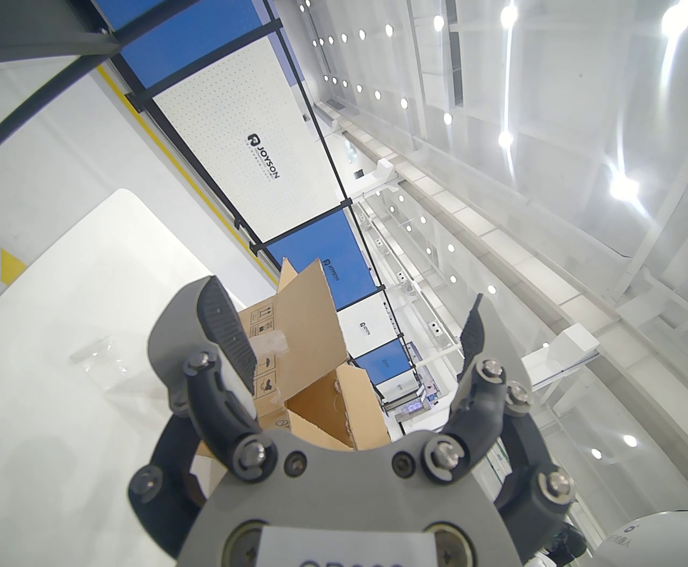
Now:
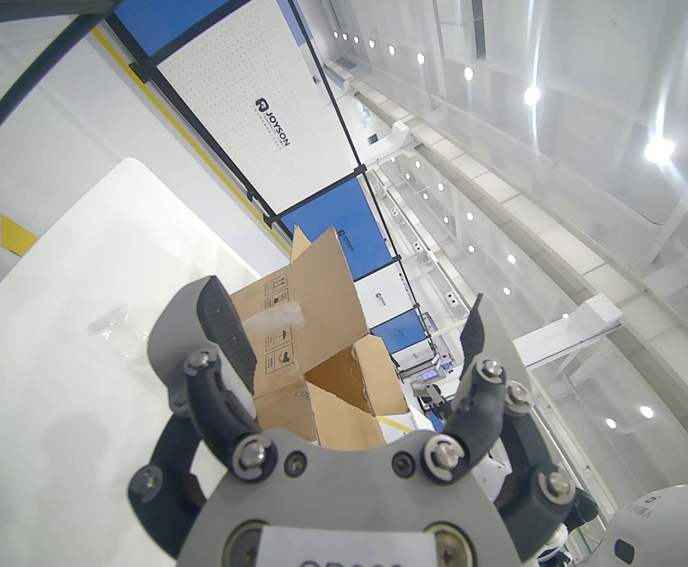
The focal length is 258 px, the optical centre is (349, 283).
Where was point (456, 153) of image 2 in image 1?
[436, 190]
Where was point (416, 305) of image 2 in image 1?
[400, 334]
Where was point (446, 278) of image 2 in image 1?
[430, 307]
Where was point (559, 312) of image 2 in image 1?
[539, 342]
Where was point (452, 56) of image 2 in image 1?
[432, 102]
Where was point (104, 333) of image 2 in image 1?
[84, 365]
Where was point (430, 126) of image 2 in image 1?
[413, 164]
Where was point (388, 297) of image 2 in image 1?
[373, 326]
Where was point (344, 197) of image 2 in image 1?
[330, 227]
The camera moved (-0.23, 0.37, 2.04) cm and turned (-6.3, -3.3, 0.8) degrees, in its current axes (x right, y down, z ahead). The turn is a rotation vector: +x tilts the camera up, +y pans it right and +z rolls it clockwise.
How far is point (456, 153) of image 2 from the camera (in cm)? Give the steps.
Same point in image 1: (436, 190)
Lens distortion: small
Without the rotation = (436, 190) rotated by (6.3, 3.3, -0.8) degrees = (456, 153)
Disparity in x = 456 - 456 = 0 px, too small to triangulate
Depth by eye: about 656.1 cm
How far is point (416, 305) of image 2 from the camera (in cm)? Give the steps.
Same point in image 1: (400, 334)
Lens distortion: small
Without the rotation = (400, 334) rotated by (6.3, 3.3, -0.8) degrees = (415, 305)
Disparity in x = 415 - 416 = -1 px, too small to triangulate
Depth by eye: about 442.6 cm
